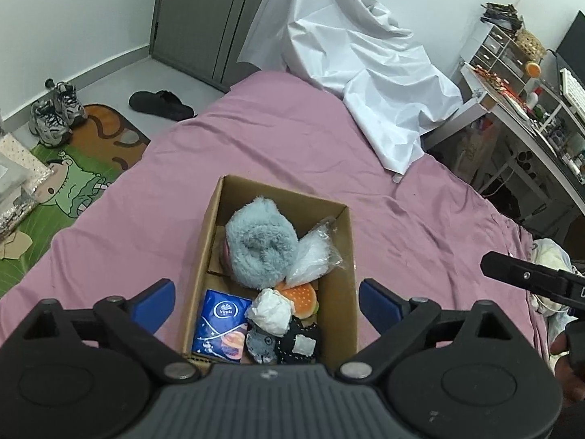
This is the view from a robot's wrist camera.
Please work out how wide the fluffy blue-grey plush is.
The fluffy blue-grey plush: about 7.9 centimetres.
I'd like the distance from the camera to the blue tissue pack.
Its depth is about 30.0 centimetres.
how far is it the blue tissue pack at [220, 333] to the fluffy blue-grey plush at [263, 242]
I'd say 10.9 centimetres.
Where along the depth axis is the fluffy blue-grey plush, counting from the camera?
Depth: 32.1 centimetres.
